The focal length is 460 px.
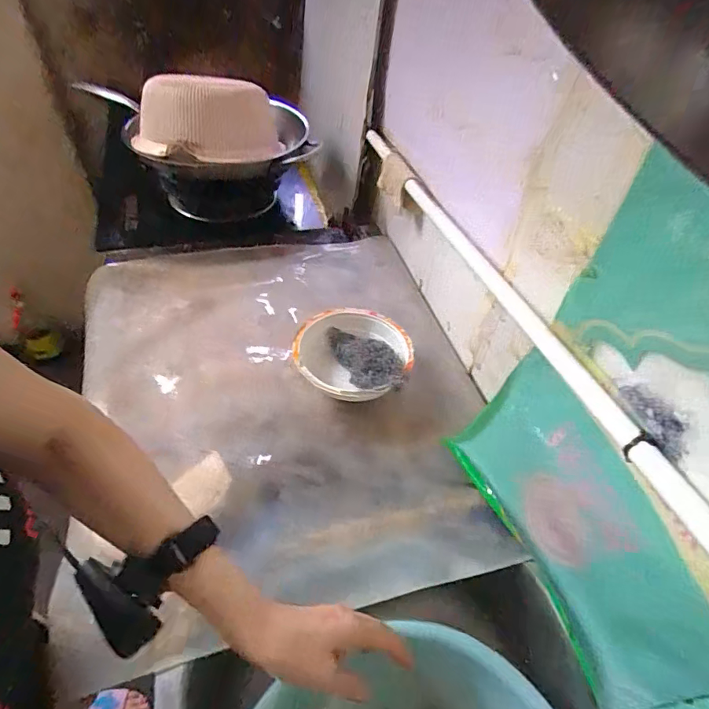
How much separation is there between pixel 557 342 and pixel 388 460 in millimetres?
235

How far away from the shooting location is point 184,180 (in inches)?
36.30

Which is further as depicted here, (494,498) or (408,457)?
(408,457)

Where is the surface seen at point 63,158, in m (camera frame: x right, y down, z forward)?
(-0.831, -0.559, 1.309)

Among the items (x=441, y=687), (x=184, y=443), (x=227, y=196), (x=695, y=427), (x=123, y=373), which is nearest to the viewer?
(x=695, y=427)

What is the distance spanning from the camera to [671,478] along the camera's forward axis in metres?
0.327

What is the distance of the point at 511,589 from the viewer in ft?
1.531

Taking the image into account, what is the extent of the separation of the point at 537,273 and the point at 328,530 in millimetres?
345

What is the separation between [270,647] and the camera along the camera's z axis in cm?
34.1

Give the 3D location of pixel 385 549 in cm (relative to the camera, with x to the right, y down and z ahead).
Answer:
(3.2, 20.2, 47.5)

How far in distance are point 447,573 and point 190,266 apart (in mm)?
628

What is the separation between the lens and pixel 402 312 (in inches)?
29.15

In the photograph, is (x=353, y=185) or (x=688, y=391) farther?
(x=353, y=185)

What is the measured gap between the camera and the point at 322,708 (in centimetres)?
45.8

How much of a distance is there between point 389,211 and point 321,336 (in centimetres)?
29.1

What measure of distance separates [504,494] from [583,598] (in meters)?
0.116

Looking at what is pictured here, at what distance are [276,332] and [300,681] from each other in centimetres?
47.0

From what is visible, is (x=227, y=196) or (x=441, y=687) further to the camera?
(x=227, y=196)

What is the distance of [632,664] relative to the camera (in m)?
0.395

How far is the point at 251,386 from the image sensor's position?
2.047ft

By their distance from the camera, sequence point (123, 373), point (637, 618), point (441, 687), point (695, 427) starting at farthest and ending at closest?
point (123, 373) → point (441, 687) → point (637, 618) → point (695, 427)

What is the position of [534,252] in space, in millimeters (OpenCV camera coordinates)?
(185, -105, 474)

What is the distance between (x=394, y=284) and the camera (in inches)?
31.37
